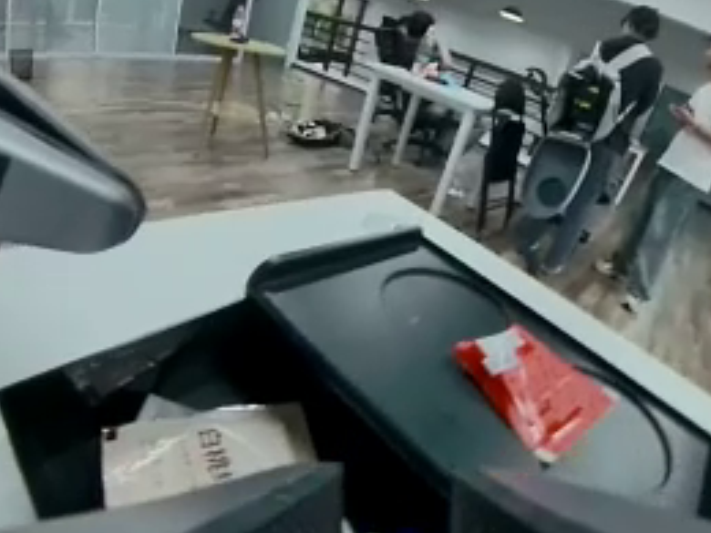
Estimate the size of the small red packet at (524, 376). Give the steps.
True size ≈ 6.3 cm
Opposite edges: (485, 337), (582, 434)
Size in pixels = √((582 - 485)² + (434 - 337)²) = 137 px
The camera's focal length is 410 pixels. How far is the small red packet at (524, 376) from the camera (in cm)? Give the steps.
Depth = focal length × true size / size in pixels = 410 × 6.3 / 137 = 18.9 cm
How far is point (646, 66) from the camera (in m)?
1.757
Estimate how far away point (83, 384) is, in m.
0.147
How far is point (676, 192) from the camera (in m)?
1.947
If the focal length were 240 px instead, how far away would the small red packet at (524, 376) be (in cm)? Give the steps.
Depth = focal length × true size / size in pixels = 240 × 6.3 / 137 = 11.0 cm
